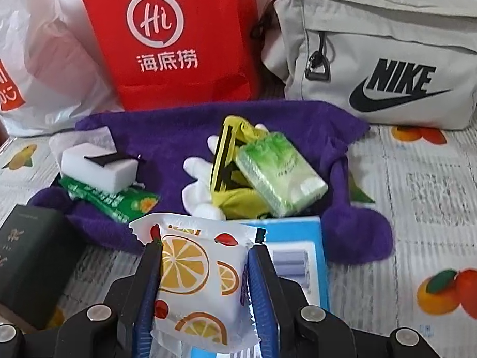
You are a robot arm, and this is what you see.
Shifting the grey Nike bag located at [404, 57] onto where the purple towel located at [163, 136] is means going, along the camera's axes, 0.30 metres to the left, 0.09 metres down and 0.13 metres forward.
Left/right direction to push the grey Nike bag located at [404, 57] to the green tissue pack located at [270, 162]: left.
For the green tissue pack located at [270, 162] versus the grey Nike bag located at [404, 57] in the camera frame, the vertical direction is down.
Compared with the green tissue pack located at [270, 162], the purple towel located at [163, 136] is, in distance from the camera, farther.
